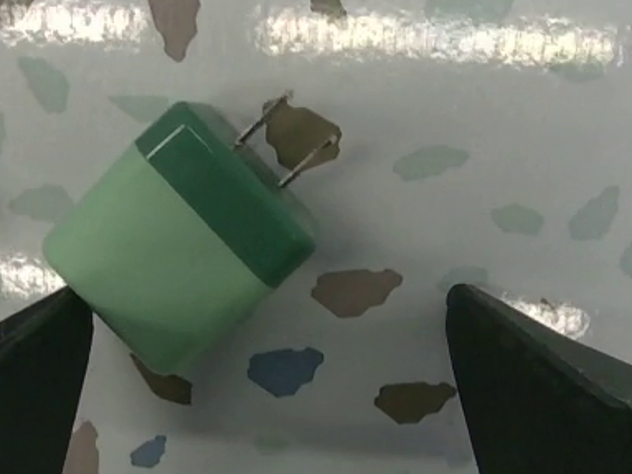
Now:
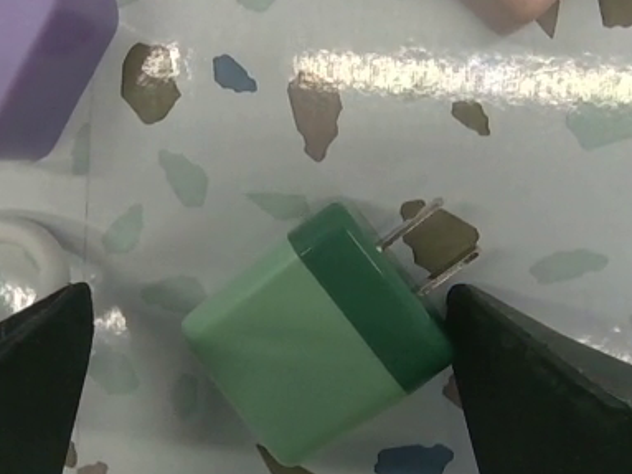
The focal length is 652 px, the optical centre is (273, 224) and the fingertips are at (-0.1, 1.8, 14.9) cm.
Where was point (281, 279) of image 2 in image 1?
[133, 185]
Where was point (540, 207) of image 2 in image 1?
[400, 102]
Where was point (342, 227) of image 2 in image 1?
[186, 126]
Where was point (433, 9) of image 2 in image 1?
out of view
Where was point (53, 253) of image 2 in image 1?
out of view
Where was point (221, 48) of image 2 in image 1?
out of view
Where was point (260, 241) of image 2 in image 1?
[120, 146]
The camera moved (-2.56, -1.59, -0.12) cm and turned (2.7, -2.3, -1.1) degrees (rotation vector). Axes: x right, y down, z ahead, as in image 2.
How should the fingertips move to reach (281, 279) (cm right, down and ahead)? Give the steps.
Same point in image 1: (133, 185)
Lens distortion: small
With the camera's turn undone = (133, 185) rotated by (-2.7, 2.3, 1.1) degrees = (161, 214)
Parallax in x = 161 - 281 = -120 px
Pixels from centre = 161 - 273 = -112 px
Depth = (focal length * move right - pixels from centre * move ahead) / parallax = (652 * (-2.56) - (-112) * (-0.12)) / (-120) = (-1669.12 - 13.44) / (-120) = -1682.56 / (-120) = 14.0 cm
Right of the camera = (x - centre x) * depth / focal length = (281 - 273) * 14.0 / 652 = 0.2 cm
Down from the camera = (y - centre y) * depth / focal length = (279 - 224) * 14.0 / 652 = 1.2 cm
Offset = (right, down, depth) - fingertips = (0.2, 1.2, 14.0) - (-0.1, 1.8, 14.9) = (0.3, -0.6, -0.9) cm
Between the fingers? maybe
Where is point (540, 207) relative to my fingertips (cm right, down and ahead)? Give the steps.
Same point in image 1: (400, 102)
Lens distortion: small
With the camera's turn undone = (400, 102) rotated by (-2.7, 2.3, 1.1) degrees = (428, 135)
Parallax in x = 428 - 540 = -112 px
Pixels from centre = 428 - 273 = 155 px
Depth = (focal length * move right - pixels from centre * move ahead) / parallax = (652 * (-2.56) - 155 * (-0.12)) / (-112) = (-1669.12 - (-18.6)) / (-112) = -1650.52 / (-112) = 14.7 cm
Right of the camera = (x - centre x) * depth / focal length = (540 - 273) * 14.7 / 652 = 6.0 cm
Down from the camera = (y - centre y) * depth / focal length = (207 - 224) * 14.7 / 652 = -0.4 cm
Offset = (right, down, depth) - fingertips = (6.0, -0.4, 14.7) - (-0.1, 1.8, 14.9) = (6.1, -2.2, -0.2) cm
Between the fingers? no
